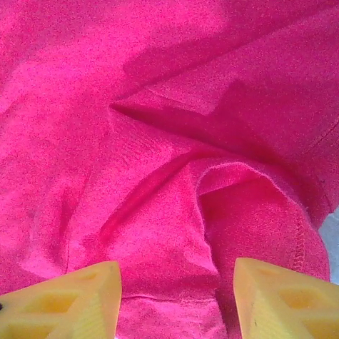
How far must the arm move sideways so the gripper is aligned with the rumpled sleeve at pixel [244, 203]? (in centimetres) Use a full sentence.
The lateral move that lines the hand up with the rumpled sleeve at pixel [244, 203] is 3.9 centimeters to the right.

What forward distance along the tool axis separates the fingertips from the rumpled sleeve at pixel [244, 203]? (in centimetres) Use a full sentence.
Looking down the gripper's axis, the fingertips are behind the rumpled sleeve at pixel [244, 203] by 6.2 centimeters.

